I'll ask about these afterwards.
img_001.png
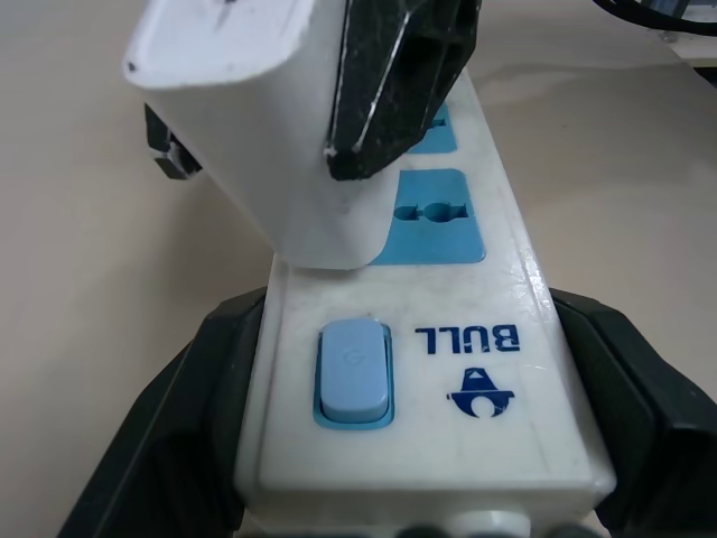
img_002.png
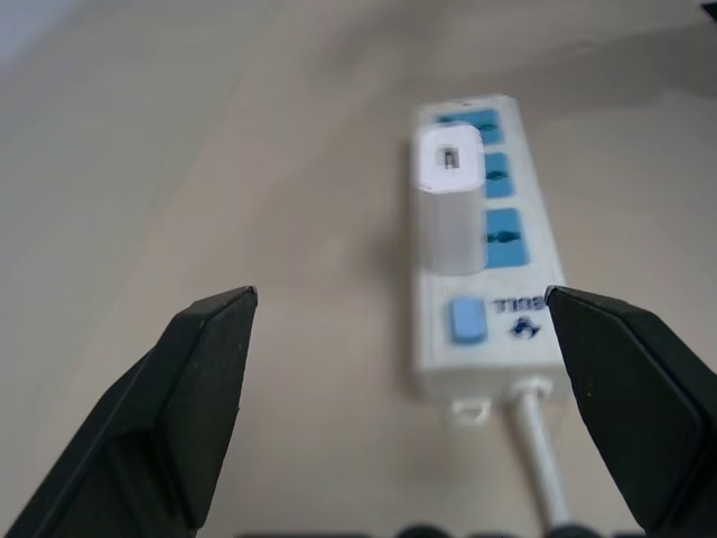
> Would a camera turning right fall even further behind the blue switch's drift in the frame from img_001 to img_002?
no
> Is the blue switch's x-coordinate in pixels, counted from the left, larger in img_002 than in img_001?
yes
